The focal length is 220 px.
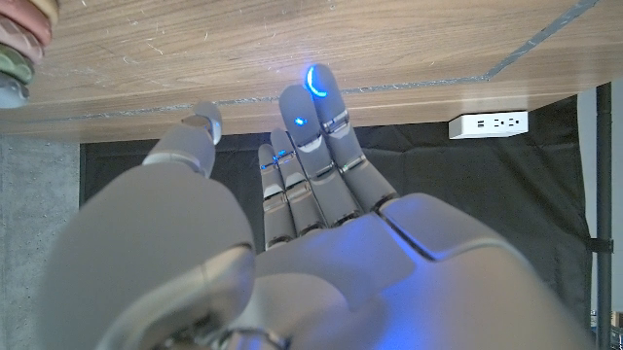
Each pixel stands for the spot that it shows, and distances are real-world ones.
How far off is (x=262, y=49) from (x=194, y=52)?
8.2cm

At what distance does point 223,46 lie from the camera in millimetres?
247

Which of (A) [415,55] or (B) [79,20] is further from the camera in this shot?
(A) [415,55]

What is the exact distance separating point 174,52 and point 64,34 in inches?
3.88

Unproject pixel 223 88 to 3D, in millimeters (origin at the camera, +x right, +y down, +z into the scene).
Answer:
(-137, -138, 358)

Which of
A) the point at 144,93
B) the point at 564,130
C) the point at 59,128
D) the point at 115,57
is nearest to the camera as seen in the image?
the point at 115,57

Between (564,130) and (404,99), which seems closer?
(404,99)

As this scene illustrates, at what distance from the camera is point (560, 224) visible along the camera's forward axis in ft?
1.680

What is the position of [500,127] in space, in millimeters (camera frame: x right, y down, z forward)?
(447, -110, 502)

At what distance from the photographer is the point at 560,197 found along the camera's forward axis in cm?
51.1

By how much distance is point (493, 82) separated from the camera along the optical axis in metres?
0.345

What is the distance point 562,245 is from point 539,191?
124 millimetres

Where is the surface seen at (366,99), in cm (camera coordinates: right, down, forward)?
(11.4, -14.0, 41.4)

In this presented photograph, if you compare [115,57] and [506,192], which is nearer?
[115,57]

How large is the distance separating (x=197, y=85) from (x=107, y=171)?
0.739m

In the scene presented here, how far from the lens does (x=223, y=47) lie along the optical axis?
0.249m

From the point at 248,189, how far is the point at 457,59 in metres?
0.577

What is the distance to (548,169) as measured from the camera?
0.519 m

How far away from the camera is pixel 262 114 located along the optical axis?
489mm

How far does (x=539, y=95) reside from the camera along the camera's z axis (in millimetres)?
405

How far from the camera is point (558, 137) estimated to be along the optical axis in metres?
0.508

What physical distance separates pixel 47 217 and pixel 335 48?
1099mm

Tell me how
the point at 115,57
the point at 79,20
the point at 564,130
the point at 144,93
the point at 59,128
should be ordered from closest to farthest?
the point at 79,20, the point at 115,57, the point at 144,93, the point at 564,130, the point at 59,128
